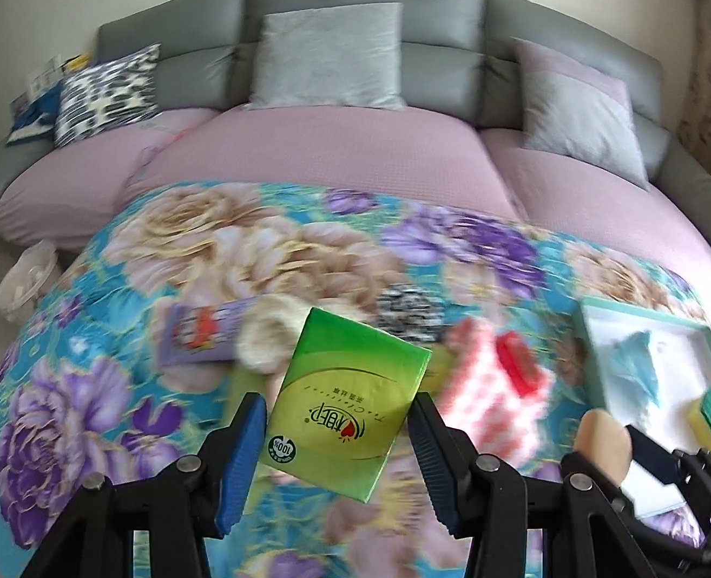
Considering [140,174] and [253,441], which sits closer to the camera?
[253,441]

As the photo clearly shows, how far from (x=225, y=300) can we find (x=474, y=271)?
0.26 m

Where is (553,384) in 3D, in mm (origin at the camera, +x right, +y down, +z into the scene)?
(185, 84, 260)

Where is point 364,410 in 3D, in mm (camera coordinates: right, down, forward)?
(3, 42, 111)

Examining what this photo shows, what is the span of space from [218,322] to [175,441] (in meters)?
0.10

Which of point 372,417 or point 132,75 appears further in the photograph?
point 132,75

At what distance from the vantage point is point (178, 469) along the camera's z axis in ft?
0.22

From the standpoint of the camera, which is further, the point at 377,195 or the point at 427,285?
the point at 377,195

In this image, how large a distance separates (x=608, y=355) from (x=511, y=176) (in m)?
0.46

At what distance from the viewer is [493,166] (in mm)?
647

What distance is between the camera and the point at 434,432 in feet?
0.29

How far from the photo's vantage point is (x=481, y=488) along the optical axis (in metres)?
0.07

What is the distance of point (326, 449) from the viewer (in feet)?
0.36

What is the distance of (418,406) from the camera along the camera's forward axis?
10.6 centimetres

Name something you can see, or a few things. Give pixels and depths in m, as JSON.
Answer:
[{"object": "floral cloth", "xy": [64, 375], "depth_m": 0.224}, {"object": "green tissue pack", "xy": [345, 403], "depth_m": 0.111}, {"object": "purple packet", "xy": [195, 332], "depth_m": 0.253}]

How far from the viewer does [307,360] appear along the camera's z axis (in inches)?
4.55

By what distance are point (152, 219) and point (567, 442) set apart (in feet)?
1.79

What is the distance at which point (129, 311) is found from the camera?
0.28 metres
